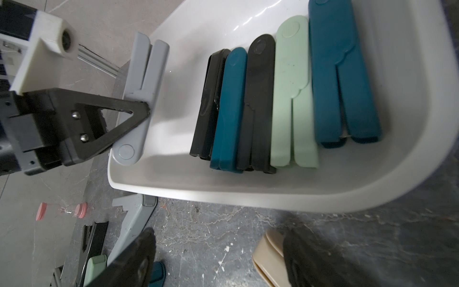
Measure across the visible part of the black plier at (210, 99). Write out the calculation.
Real size ~ 13.5 cm
Edge pixels: (199, 156), (221, 49)
Apparent size = sqrt((221 - 199)**2 + (156 - 49)**2) = 109 px
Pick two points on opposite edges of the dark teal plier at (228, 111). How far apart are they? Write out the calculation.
Real size ~ 13.7 cm
Edge pixels: (226, 170), (231, 51)
Apparent size = sqrt((231 - 226)**2 + (170 - 51)**2) = 119 px
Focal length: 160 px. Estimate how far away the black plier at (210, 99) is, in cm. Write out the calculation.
Depth = focal length * real size / apparent size = 160 * 13.5 / 109 = 19.8 cm
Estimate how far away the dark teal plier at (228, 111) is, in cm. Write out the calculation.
Depth = focal length * real size / apparent size = 160 * 13.7 / 119 = 18.4 cm
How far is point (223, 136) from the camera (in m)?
0.180
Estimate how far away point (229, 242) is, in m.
0.181
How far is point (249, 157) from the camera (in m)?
0.160
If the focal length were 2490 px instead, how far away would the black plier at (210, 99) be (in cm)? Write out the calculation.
Depth = focal length * real size / apparent size = 2490 * 13.5 / 109 = 308.4 cm
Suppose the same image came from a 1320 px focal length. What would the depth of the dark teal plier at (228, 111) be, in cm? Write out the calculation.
Depth = focal length * real size / apparent size = 1320 * 13.7 / 119 = 152.0 cm
